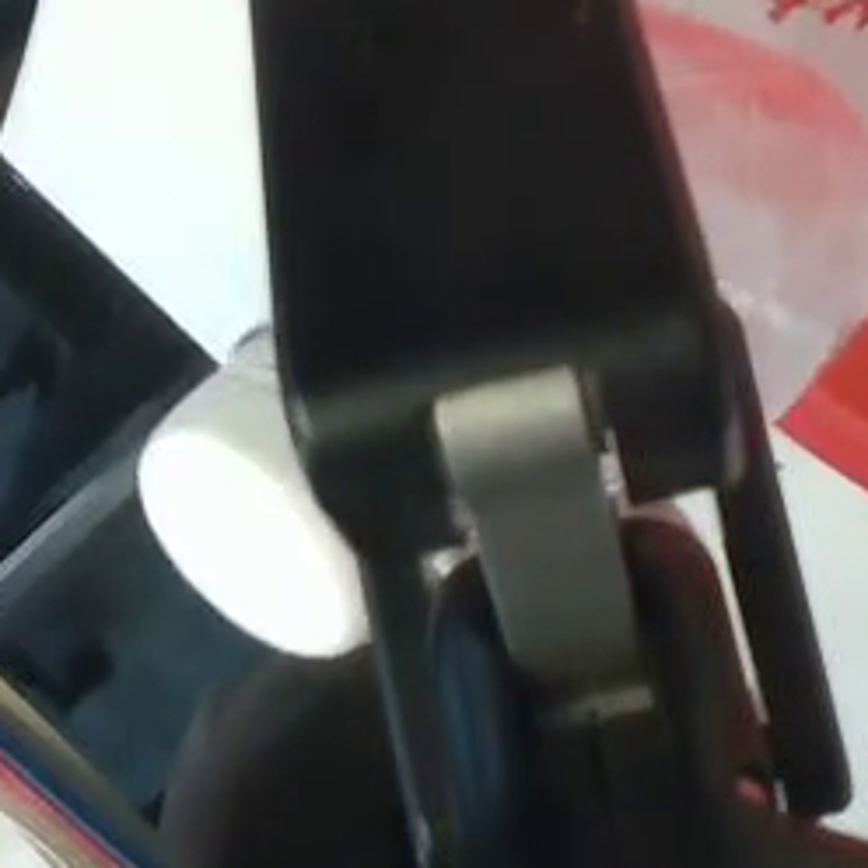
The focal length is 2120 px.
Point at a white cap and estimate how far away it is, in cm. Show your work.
Position in the image: (232, 512)
Endpoints: (193, 393), (297, 653)
Size in the image = sqrt((297 - 193)^2 + (653 - 393)^2) = 280 px
Actual size ≈ 3.1 cm
Distance from the camera = focal length * actual size / size in the image = 2120 * 3.1 / 280 = 23.5 cm
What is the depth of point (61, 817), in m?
1.227
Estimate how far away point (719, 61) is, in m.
0.233
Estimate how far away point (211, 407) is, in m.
0.221
